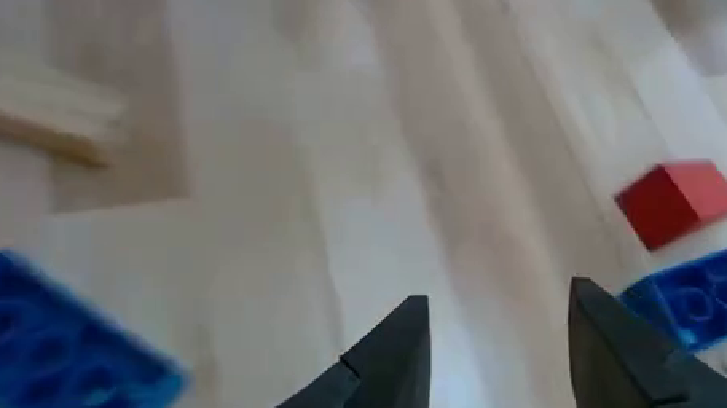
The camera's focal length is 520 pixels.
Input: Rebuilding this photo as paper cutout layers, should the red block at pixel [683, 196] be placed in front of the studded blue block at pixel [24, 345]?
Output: no
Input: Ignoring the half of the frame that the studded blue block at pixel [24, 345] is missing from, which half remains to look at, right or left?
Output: left
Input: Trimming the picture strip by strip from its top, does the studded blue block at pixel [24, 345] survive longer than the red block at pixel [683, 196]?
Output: yes
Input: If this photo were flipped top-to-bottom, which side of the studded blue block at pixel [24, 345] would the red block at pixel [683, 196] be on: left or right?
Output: right
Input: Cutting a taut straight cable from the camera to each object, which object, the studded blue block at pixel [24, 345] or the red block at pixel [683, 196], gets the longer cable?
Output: the red block
